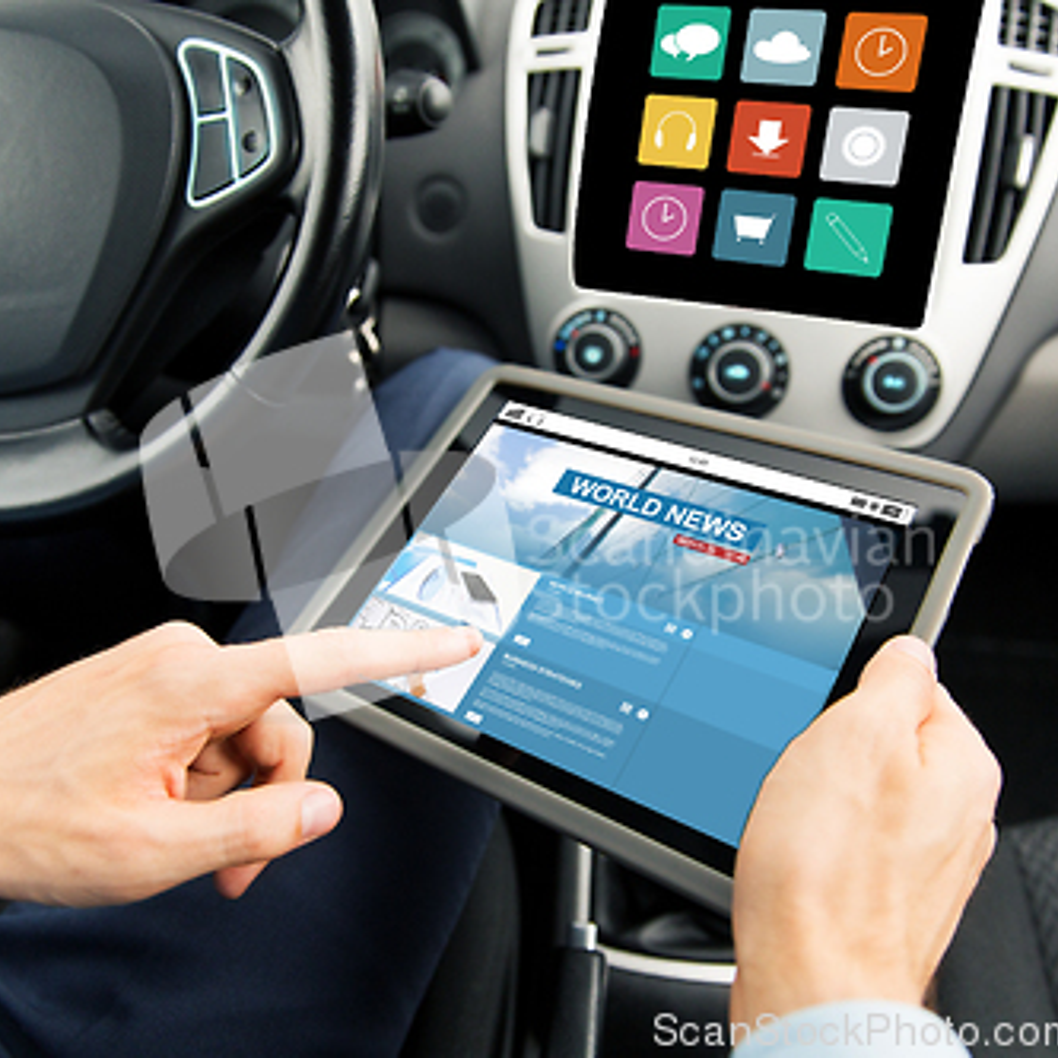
> Planning a pinch grasp: is the tablet computer at column 640, row 605 narrower than the 2.8 in finger gap?
no
> Report the depth value at the tablet computer at column 640, row 605. Measure in inches. Just the number.
15.4
